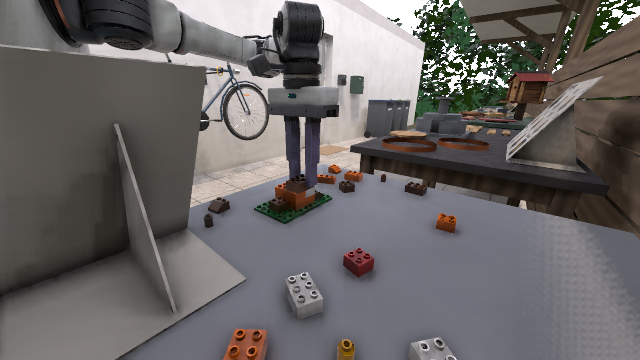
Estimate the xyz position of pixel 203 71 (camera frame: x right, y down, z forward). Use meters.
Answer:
(-0.127, -0.118, 0.260)

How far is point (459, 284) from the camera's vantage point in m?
0.325

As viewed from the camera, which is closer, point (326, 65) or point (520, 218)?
point (520, 218)

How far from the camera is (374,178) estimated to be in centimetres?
74.2

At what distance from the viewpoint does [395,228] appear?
46.1 centimetres

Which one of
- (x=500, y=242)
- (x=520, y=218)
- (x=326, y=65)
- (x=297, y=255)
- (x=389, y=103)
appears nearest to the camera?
(x=297, y=255)

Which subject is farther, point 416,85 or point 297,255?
point 416,85

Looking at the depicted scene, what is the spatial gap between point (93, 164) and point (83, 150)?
2.1cm

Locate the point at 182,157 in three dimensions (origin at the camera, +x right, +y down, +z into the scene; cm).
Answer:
(-18.5, -3.0, 32.1)

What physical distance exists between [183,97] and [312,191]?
0.327 meters

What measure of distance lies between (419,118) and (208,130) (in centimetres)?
252.8

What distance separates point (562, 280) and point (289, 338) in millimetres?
385

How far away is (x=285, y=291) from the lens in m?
0.304

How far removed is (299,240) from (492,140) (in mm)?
1292

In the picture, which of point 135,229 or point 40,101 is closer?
point 40,101

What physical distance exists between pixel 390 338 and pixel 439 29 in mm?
13187

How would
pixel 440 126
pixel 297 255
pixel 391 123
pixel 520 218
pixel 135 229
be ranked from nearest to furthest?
pixel 135 229, pixel 297 255, pixel 520 218, pixel 440 126, pixel 391 123

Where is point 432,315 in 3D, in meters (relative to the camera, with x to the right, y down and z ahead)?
(0.131, 0.157, 0.277)

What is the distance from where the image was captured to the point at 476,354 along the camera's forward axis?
236mm

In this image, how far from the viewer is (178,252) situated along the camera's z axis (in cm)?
37.1

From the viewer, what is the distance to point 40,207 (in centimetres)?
24.6

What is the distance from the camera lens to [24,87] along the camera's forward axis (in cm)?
18.0

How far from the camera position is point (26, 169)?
8.50 inches
